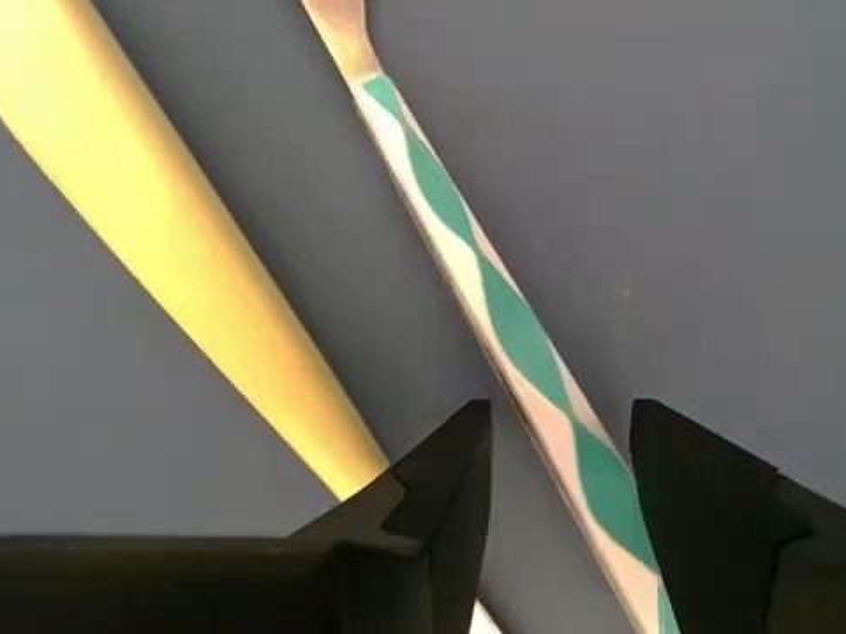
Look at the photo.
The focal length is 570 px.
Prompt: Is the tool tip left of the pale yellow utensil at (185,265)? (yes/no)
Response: no

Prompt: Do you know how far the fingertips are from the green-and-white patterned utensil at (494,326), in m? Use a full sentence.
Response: The green-and-white patterned utensil at (494,326) is located 0.023 meters from the end effector's fingertips.

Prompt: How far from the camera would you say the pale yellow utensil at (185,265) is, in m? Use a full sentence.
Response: The camera is separated from the pale yellow utensil at (185,265) by 0.091 meters.

